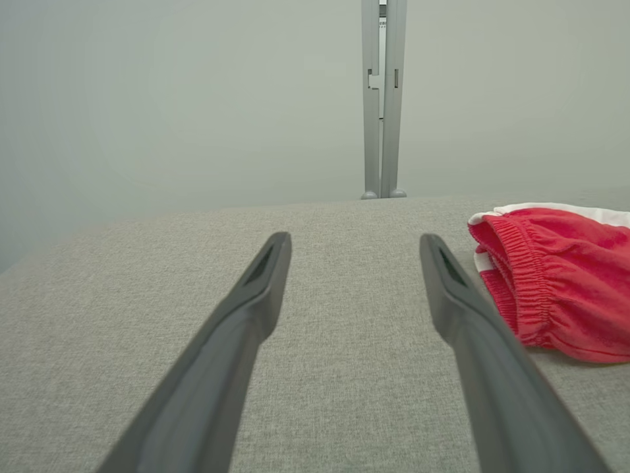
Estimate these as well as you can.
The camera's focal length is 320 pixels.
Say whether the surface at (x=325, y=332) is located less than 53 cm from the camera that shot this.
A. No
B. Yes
B.
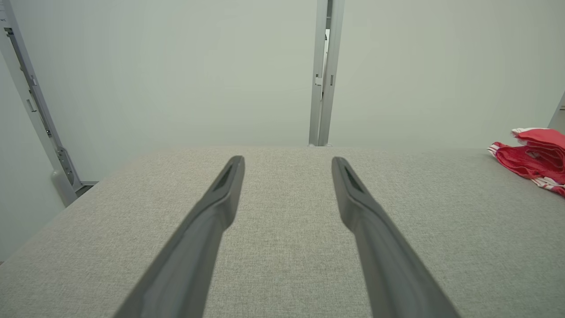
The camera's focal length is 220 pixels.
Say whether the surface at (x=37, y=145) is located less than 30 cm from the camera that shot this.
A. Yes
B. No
B.
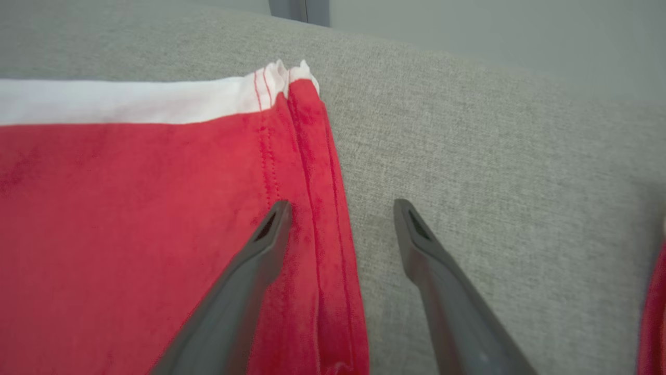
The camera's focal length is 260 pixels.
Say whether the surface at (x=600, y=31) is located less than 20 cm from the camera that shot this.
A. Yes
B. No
B.
